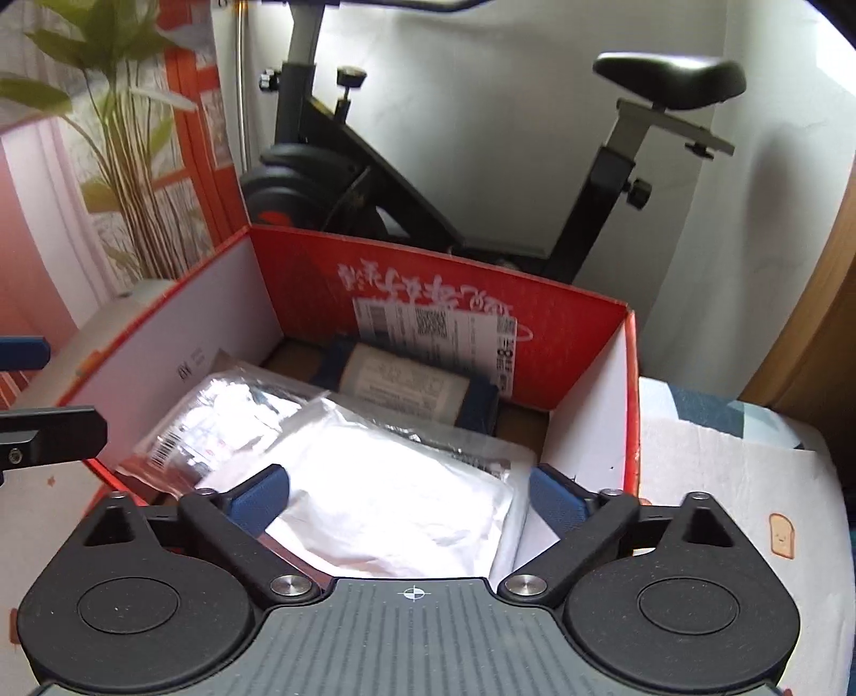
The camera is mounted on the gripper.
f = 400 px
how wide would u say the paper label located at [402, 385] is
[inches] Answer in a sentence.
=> The paper label located at [402, 385] measures 1.5 in across.
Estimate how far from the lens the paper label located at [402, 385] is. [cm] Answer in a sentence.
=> The camera sees the paper label located at [402, 385] at a depth of 28.8 cm.
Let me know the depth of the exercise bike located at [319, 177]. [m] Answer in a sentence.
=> The estimated depth of the exercise bike located at [319, 177] from the camera is 0.695 m.
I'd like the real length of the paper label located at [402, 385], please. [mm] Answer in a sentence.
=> The object referred to as the paper label located at [402, 385] is roughly 90 mm long.
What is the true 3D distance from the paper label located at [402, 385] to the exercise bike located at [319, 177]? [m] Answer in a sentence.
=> The Euclidean distance from the paper label located at [402, 385] to the exercise bike located at [319, 177] measures 0.588 m.
